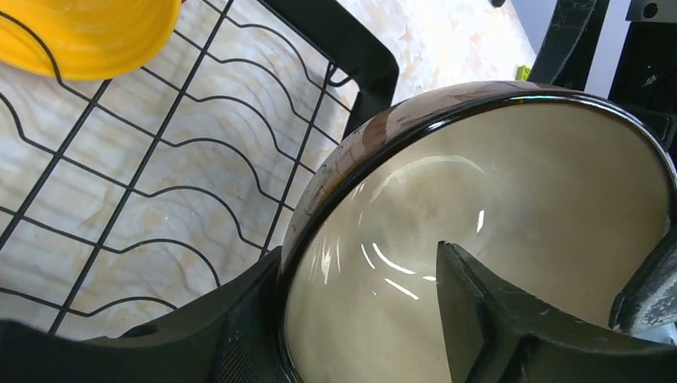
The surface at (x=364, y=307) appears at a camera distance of 141 mm.
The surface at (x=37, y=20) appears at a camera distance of 228 mm.
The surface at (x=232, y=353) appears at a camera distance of 81 mm.
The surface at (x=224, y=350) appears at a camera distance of 76 mm.
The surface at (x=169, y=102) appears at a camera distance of 271 mm.
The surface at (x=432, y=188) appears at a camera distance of 140 mm.
